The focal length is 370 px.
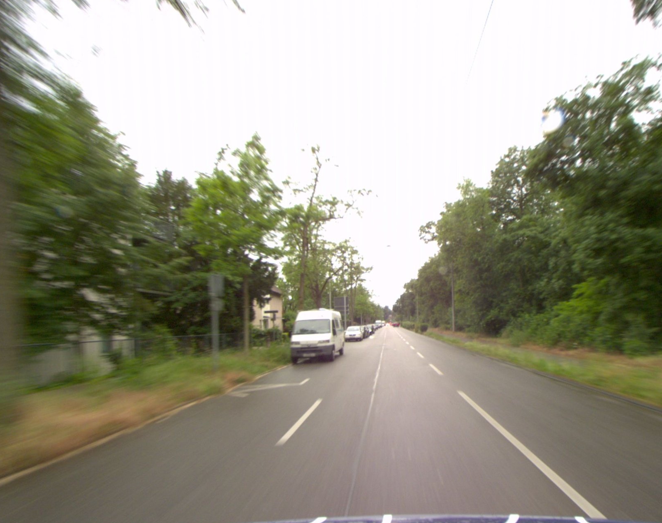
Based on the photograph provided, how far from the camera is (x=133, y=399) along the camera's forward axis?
27.2 feet

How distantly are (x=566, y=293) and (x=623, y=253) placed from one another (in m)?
13.6

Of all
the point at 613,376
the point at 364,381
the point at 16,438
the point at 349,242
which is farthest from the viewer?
the point at 349,242

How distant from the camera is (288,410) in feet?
24.6

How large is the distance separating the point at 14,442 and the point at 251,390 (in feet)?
18.9

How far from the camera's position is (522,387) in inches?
347

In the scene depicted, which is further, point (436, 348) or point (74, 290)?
point (436, 348)

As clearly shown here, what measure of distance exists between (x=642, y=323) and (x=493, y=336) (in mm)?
22661

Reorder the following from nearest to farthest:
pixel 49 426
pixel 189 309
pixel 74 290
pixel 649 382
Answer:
pixel 49 426
pixel 649 382
pixel 74 290
pixel 189 309

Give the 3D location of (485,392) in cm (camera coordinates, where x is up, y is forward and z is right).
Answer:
(-312, 819, 373)

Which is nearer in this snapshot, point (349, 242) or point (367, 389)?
point (367, 389)

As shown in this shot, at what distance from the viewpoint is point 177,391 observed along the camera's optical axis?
28.9 ft

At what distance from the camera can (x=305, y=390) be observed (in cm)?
994

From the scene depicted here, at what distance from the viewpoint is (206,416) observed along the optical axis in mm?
7635

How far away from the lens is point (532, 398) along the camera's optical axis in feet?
24.1

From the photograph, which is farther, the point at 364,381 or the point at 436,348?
the point at 436,348

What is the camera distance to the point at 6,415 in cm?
513

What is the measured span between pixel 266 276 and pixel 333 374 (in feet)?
46.0

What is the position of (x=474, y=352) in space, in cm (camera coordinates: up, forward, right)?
(-514, 2012, 835)

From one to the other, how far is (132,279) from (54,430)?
30.0 ft

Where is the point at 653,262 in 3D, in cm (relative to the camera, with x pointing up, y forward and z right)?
(10, 1544, 1493)

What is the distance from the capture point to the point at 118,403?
24.7 feet

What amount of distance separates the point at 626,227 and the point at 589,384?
12.6 m
